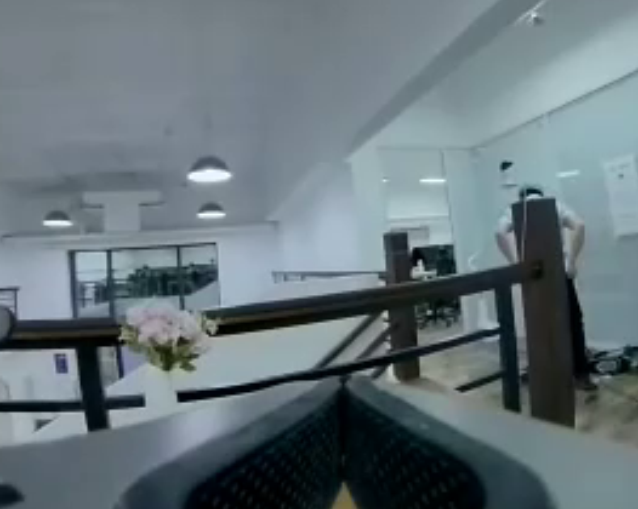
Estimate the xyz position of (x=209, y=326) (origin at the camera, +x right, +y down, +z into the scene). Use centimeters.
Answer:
(-23.5, 15.7, 78.5)

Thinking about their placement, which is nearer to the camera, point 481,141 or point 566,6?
point 566,6

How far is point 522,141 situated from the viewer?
11.259 feet

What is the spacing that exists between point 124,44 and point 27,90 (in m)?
1.545

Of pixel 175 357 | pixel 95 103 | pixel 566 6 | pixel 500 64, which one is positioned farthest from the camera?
pixel 95 103

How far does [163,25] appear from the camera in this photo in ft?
9.681

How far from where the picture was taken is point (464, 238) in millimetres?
4108

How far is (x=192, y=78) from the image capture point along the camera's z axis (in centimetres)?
388.0

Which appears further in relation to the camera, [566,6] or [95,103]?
[95,103]

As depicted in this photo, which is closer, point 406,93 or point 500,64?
point 406,93

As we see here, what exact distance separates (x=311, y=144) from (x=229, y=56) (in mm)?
1342

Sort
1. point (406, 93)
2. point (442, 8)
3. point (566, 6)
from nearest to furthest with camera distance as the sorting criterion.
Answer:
point (442, 8) < point (406, 93) < point (566, 6)

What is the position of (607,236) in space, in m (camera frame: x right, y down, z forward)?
(2.527, -0.085, 2.673)

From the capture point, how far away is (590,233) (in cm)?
283.8

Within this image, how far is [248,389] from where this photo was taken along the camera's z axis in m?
1.038

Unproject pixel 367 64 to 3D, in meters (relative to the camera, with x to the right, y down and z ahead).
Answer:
(0.348, -1.406, 2.453)

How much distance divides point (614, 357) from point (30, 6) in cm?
558.3

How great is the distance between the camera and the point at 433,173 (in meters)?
4.266

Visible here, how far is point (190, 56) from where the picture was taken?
3.488 meters

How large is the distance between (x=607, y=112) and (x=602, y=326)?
1.930 m

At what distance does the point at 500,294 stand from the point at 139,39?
3803 millimetres

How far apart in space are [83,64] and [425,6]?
3.567m

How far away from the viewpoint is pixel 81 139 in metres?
4.658
